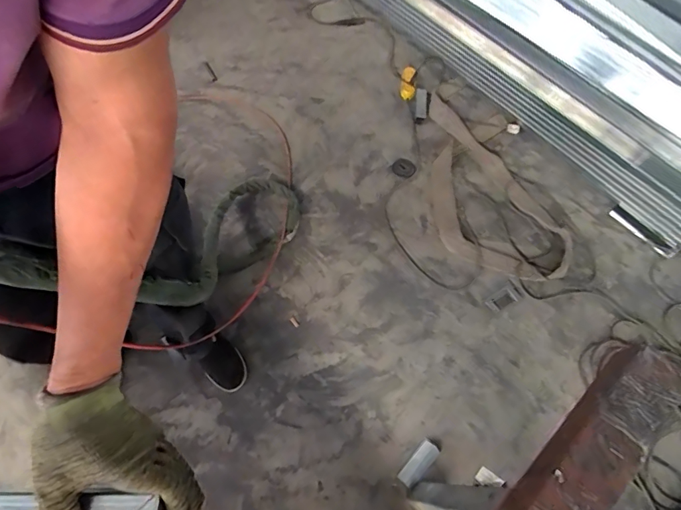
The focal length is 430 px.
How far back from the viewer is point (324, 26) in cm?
189.3

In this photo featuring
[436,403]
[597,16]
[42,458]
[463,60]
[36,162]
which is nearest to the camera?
[42,458]

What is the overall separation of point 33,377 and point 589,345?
1644 millimetres

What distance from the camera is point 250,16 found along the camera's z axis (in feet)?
6.374

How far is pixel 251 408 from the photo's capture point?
1184mm

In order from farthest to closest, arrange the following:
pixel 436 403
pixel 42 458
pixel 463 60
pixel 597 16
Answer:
pixel 463 60
pixel 597 16
pixel 436 403
pixel 42 458

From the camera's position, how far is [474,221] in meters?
1.527

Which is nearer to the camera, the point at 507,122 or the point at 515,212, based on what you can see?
the point at 515,212

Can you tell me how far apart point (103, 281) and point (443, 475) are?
1.080m

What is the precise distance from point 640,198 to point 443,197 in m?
0.623

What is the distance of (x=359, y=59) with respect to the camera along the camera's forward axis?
1.801 meters

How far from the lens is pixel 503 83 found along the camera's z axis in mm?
1608

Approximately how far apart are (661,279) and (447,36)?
3.692 ft

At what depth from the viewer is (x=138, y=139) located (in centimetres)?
32.4

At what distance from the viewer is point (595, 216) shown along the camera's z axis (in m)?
1.514

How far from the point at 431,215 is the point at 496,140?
0.456 meters

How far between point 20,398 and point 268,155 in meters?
1.124

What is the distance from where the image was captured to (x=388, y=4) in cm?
186.2

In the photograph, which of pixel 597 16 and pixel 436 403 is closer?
pixel 436 403

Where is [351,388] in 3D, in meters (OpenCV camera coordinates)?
(0.030, 0.390, 1.251)

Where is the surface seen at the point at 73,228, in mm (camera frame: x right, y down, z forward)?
(-225, -22, 342)

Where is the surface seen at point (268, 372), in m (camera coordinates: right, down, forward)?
(-0.216, 0.348, 1.247)
